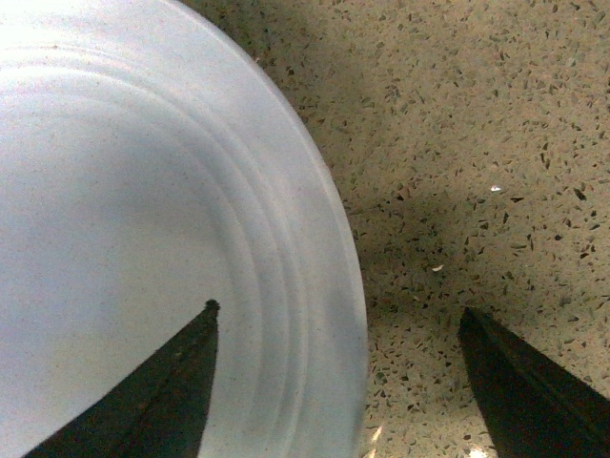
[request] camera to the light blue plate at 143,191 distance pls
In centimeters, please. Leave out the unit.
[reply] 11.9
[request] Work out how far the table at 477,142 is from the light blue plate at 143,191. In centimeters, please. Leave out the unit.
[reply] 10.8
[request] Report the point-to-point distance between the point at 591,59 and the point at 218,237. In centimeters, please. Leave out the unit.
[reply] 13.4
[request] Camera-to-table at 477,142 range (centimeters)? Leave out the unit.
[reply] 12.1
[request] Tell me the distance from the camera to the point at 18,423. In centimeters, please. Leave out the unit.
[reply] 11.3
